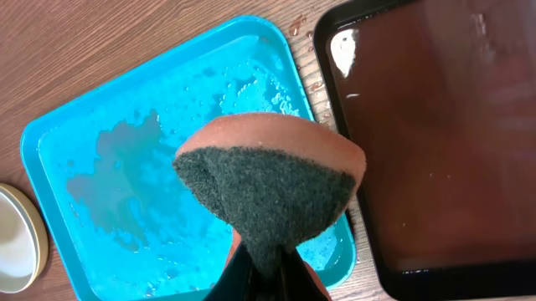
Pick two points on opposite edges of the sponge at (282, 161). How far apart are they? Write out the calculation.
True size ≈ 4.1 cm
Opposite edges: (219, 217), (324, 126)
Apparent size = √((324 − 219)² + (217 − 126)²) = 139 px
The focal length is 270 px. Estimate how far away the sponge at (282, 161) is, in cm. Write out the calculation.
Depth = focal length × true size ÷ apparent size = 270 × 4.1 ÷ 139 = 8.0 cm
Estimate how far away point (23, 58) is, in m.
0.39
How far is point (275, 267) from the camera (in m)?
0.08
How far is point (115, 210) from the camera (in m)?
0.37
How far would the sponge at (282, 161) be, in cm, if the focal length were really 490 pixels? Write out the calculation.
Depth = focal length × true size ÷ apparent size = 490 × 4.1 ÷ 139 = 14.5 cm
